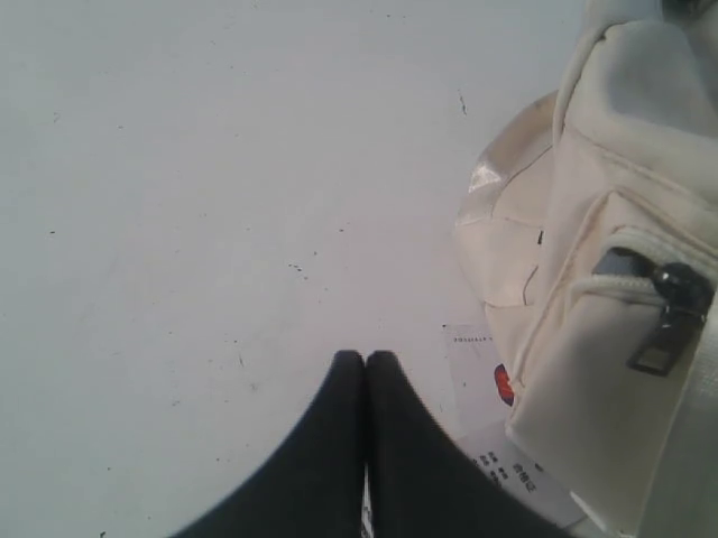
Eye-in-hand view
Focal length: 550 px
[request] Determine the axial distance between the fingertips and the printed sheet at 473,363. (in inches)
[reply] Estimated 5.3 inches.
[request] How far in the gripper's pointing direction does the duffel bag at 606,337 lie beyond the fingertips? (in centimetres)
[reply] About 3.0 centimetres.
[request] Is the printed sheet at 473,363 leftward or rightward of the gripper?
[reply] My answer: right.
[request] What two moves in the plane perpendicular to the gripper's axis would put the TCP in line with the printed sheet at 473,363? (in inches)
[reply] It's 2.2 inches to the right and 3.1 inches down.
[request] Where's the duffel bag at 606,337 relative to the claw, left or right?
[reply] It's right for the duffel bag at 606,337.
